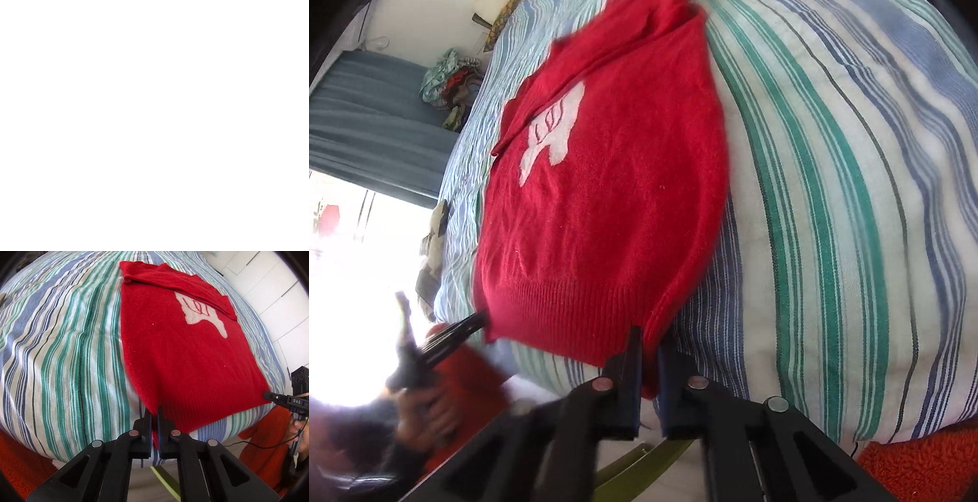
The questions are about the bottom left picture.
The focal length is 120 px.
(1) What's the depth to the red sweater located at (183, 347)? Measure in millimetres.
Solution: 155
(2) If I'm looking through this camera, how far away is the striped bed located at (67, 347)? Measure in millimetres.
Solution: 112
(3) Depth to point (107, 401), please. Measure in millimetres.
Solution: 106
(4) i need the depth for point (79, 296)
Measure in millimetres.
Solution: 141
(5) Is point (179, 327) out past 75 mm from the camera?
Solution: Yes.
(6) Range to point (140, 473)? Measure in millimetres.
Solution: 555
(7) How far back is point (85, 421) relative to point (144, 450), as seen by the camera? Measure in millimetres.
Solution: 32
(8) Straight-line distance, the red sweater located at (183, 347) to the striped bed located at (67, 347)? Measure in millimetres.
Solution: 148
